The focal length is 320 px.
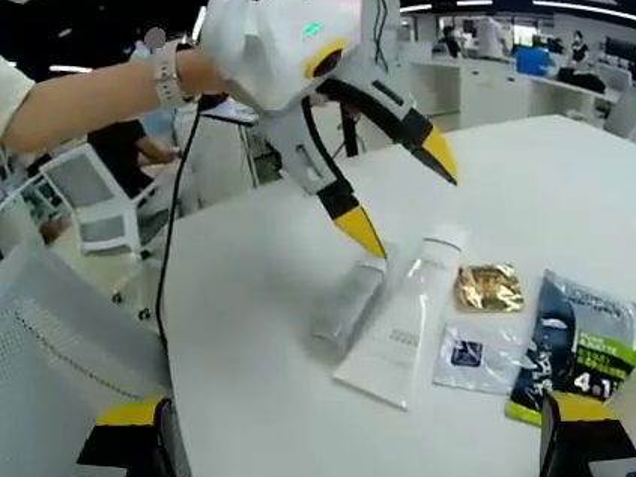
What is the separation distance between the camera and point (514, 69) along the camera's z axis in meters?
2.079

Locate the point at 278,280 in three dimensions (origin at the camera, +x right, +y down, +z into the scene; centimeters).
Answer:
(-4.1, 4.3, 32.8)

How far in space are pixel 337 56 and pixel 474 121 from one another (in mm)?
2861

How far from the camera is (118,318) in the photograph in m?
0.250

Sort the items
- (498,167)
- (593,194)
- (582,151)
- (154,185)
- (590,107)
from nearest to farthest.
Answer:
(593,194) → (498,167) → (582,151) → (154,185) → (590,107)

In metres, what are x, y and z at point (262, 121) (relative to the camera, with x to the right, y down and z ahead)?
(-0.039, -0.079, 0.203)

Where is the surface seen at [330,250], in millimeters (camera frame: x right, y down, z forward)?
(13, 13, 358)

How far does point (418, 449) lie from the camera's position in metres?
0.161

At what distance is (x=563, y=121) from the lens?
0.739 meters

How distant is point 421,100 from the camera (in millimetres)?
3247

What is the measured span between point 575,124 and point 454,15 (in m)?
4.888

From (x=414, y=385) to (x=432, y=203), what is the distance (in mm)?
269

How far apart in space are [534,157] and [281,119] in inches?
21.46

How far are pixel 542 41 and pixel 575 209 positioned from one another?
18.739 ft

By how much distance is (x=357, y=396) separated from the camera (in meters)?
0.204

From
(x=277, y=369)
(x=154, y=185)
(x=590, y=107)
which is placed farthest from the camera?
(x=590, y=107)

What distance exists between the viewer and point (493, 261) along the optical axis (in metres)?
0.291

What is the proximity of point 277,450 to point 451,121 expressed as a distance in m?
3.560

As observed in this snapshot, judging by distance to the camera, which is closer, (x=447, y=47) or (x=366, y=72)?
(x=366, y=72)

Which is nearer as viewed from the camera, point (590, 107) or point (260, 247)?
point (260, 247)

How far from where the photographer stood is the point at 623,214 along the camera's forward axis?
0.308 m

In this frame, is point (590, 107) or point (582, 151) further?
point (590, 107)

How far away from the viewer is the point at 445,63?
2613mm
